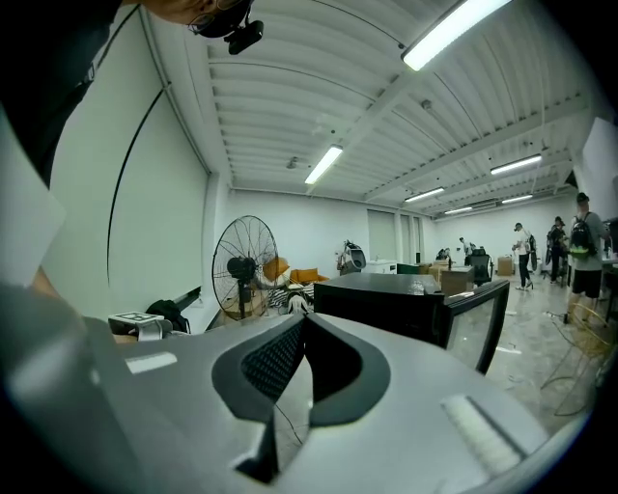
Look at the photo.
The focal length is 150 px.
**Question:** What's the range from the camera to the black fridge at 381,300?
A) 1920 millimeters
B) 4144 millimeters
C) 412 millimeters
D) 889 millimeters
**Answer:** C

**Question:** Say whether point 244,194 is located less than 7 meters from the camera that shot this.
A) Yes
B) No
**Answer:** A

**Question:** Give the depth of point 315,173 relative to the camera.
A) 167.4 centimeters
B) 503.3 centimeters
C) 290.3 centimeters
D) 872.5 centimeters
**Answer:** C

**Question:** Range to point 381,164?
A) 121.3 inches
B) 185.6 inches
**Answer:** A

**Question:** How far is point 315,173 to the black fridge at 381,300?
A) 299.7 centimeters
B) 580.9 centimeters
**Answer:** A

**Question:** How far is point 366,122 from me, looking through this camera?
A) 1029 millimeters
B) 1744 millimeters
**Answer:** B

